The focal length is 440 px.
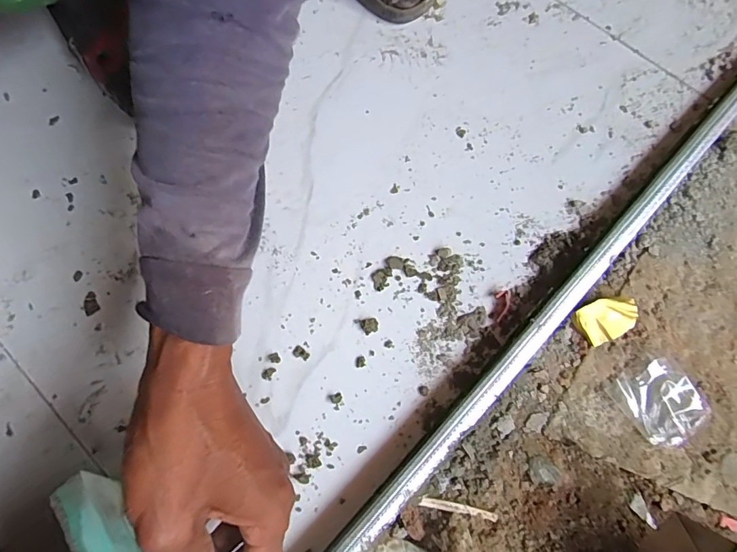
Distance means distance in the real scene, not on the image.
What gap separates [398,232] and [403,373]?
0.121 m

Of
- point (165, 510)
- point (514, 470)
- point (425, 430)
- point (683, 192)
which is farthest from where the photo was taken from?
point (683, 192)

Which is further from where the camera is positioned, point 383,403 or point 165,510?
point 383,403

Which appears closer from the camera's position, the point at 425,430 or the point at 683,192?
the point at 425,430

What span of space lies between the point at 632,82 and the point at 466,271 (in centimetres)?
24.8

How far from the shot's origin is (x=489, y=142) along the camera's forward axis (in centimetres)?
40.1

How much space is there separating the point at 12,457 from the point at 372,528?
282mm

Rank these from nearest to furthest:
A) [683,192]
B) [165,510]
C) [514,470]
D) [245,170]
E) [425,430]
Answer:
1. [165,510]
2. [245,170]
3. [425,430]
4. [514,470]
5. [683,192]

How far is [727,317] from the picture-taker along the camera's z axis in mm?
400

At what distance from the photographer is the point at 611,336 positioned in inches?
15.54

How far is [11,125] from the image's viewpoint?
0.420 m

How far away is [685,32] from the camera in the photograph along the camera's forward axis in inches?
16.66

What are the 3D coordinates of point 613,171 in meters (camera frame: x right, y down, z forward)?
(0.220, -0.094, 0.390)

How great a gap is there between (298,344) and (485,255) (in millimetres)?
174

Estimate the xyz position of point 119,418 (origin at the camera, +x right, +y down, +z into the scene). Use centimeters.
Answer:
(-19.6, 11.2, 34.3)

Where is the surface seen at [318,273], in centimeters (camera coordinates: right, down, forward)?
(-4.3, -0.2, 37.3)

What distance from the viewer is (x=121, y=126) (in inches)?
16.36

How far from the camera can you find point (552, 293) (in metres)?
0.356

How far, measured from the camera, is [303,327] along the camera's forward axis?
1.182 feet

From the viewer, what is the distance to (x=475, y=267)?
37.0 centimetres

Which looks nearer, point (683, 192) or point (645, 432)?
point (645, 432)

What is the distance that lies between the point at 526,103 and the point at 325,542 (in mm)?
409

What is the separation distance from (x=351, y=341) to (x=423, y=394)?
2.77 inches
